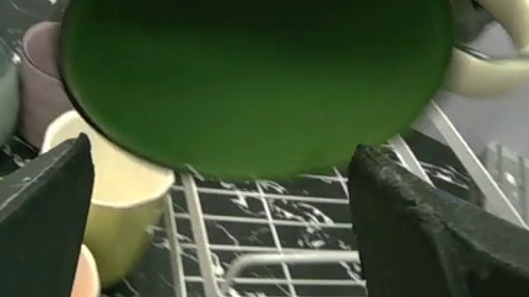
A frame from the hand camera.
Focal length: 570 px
Rotating the image by a full turn, which half holds the pink mug at (47, 100), left or right?
Options: left | right
left
Would turning the camera to the right make the pink mug at (47, 100) drift toward the edge of the frame?
Options: yes | no
yes
